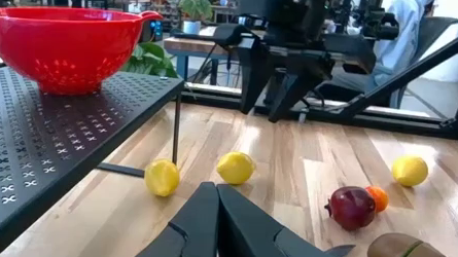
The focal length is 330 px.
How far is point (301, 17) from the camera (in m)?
0.351
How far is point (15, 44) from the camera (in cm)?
26.5
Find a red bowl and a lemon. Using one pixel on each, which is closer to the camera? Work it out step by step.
Red bowl: at (65, 45), depth ≈ 27.0 cm
Lemon: at (237, 166), depth ≈ 45.0 cm
Compare the depths: 27.0 < 45.0
Answer: red bowl
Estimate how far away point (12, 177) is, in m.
0.183
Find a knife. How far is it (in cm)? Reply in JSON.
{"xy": [342, 250], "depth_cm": 34.2}
